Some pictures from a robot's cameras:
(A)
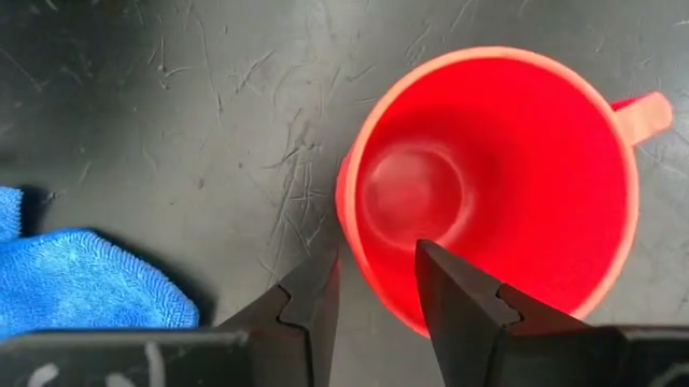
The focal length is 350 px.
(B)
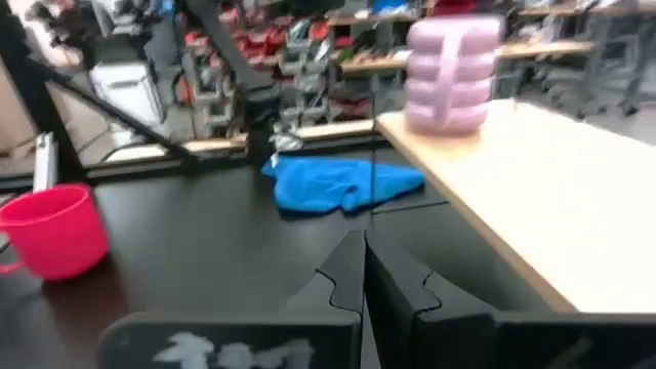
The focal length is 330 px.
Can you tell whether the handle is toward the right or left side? right
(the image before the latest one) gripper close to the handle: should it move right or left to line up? right
